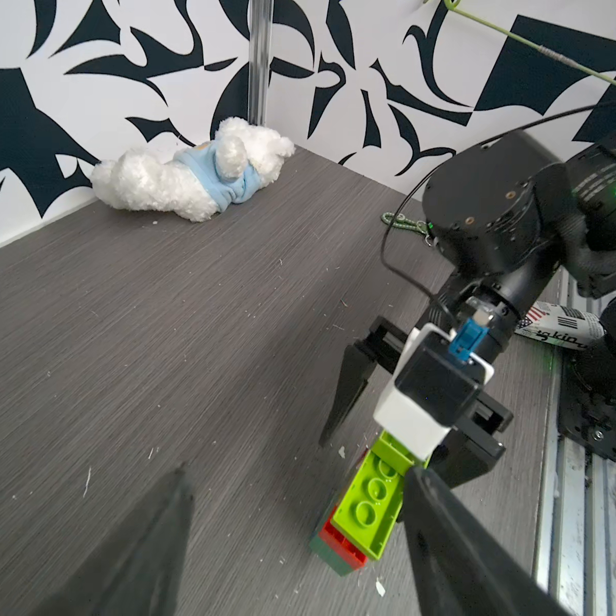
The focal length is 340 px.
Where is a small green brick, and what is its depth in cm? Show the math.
Position in the image: (365, 516)
Endpoints: (353, 542), (394, 469)
Apparent span = sqrt((394 - 353)**2 + (542 - 469)**2) = 84 px
Actual span ~ 4.9 cm
Depth = focal length * actual span / apparent span = 340 * 4.9 / 84 = 19.8 cm
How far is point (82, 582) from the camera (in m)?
0.062
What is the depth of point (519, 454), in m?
0.384
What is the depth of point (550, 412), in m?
0.423
